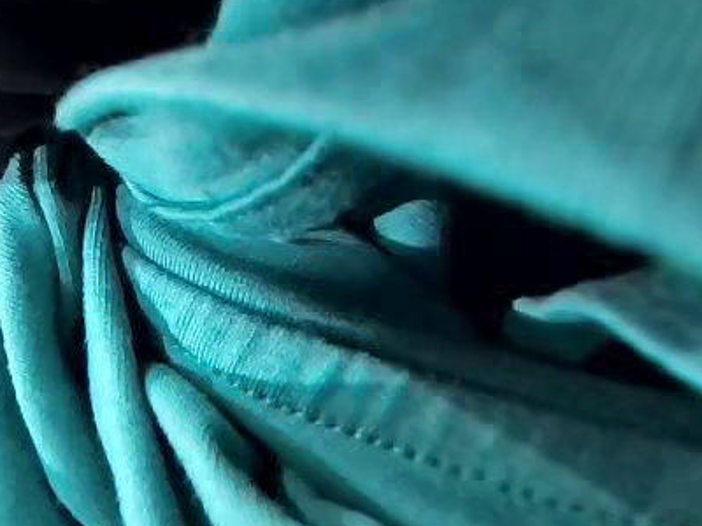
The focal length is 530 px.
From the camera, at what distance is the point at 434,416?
0.056 metres

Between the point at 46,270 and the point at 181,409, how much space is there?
2.9cm

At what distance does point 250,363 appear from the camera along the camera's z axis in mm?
59

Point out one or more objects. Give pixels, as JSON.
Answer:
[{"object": "teal cloth", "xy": [409, 335]}]

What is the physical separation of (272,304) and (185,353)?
0.041 feet

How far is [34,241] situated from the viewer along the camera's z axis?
0.225 ft

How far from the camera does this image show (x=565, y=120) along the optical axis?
0.049 meters

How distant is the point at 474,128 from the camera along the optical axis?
5.0 centimetres

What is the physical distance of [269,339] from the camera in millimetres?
60

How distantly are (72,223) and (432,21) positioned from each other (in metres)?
0.053

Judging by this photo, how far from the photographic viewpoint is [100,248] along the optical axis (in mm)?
66

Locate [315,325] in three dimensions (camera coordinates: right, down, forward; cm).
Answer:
(-0.4, 0.7, 6.1)

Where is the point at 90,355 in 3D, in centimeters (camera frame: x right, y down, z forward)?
(-3.2, 1.2, 6.2)

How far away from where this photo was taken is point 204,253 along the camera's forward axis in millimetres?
64

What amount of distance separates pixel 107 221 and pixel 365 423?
0.042 m

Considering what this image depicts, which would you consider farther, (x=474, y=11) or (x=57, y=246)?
(x=57, y=246)
